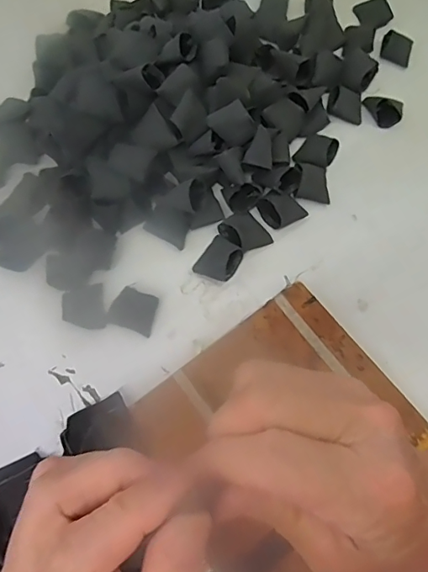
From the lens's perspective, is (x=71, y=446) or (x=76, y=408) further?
(x=76, y=408)

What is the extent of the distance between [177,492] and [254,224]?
0.324 m

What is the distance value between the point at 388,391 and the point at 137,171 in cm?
29.0

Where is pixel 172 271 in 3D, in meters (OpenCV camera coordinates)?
(-0.038, -0.014, 0.436)

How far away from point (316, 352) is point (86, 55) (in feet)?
1.238

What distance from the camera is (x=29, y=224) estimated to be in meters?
0.437

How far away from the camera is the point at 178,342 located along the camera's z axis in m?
0.415

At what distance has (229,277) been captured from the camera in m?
0.425

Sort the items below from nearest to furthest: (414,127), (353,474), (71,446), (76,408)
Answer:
(353,474)
(71,446)
(76,408)
(414,127)

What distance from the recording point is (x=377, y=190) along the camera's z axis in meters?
0.465

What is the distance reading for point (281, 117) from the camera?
46.2cm

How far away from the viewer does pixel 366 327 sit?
42.4 centimetres

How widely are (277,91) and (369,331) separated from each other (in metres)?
0.252

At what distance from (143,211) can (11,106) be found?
18.1 centimetres

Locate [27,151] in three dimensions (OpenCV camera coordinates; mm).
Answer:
(-191, -138, 473)

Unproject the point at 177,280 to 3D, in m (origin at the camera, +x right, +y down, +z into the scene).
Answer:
(-0.033, -0.005, 0.433)

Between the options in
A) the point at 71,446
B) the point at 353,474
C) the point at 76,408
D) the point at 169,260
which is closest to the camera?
the point at 353,474

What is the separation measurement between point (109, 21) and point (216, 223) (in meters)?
0.270

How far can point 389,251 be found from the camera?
450 mm

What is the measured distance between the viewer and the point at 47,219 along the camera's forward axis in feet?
1.437

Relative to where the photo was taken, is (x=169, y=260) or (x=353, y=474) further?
(x=169, y=260)

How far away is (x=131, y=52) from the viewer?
0.446 meters

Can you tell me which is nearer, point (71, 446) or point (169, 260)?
point (71, 446)
